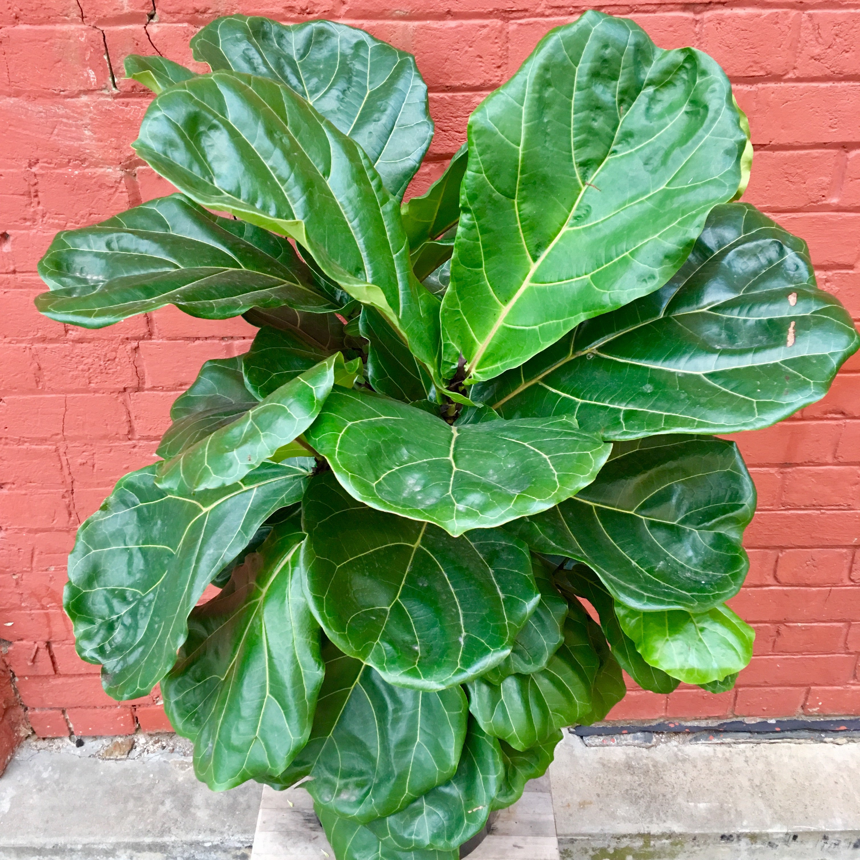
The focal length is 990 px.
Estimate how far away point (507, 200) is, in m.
0.859
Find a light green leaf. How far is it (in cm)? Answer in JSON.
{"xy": [584, 186], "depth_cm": 85.7}
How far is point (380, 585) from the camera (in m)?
0.850
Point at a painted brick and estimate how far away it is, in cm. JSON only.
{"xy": [769, 701], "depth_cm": 162.1}
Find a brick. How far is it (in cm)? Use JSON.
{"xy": [751, 40], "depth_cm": 117.8}
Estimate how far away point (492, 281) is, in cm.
88.3
